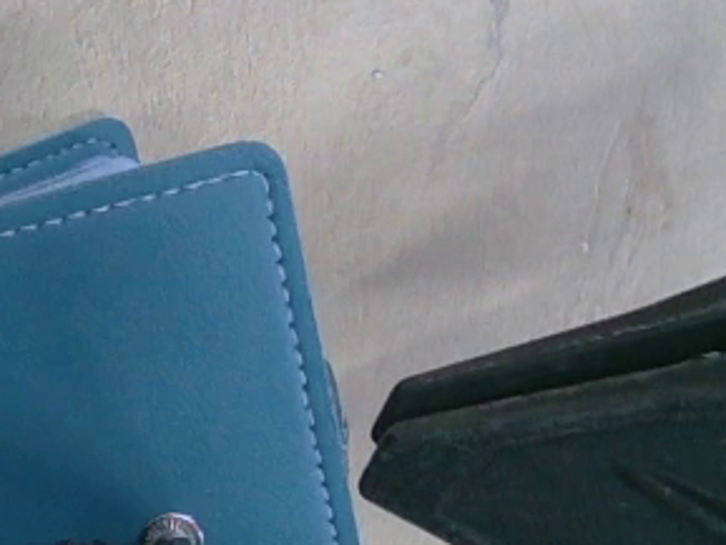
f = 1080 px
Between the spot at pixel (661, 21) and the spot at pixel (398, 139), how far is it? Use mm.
89mm
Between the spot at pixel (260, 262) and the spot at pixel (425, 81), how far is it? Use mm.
87mm
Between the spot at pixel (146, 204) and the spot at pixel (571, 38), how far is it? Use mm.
139mm
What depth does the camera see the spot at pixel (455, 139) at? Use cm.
22.9cm
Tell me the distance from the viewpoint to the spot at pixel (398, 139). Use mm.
218mm
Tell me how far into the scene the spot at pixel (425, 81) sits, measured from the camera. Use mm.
220mm
